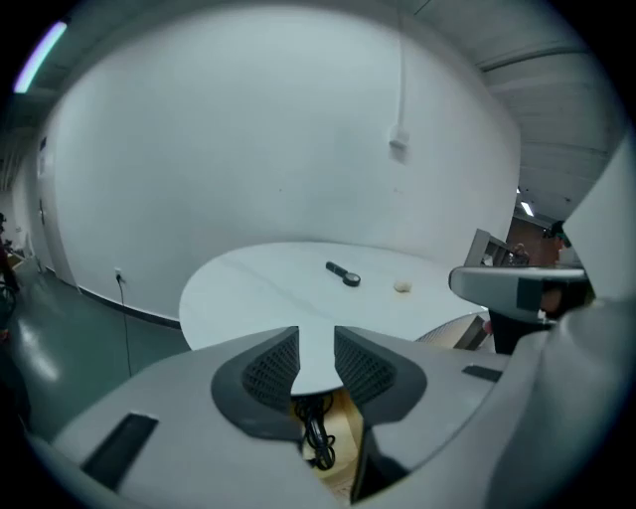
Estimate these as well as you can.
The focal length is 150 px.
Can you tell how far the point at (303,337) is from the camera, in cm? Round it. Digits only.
23
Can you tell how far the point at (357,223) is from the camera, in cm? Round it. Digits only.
73
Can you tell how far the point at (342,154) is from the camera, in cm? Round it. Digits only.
60
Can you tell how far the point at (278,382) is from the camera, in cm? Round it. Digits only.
8
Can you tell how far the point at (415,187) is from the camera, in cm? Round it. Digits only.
70
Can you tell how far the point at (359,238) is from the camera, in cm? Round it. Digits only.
77
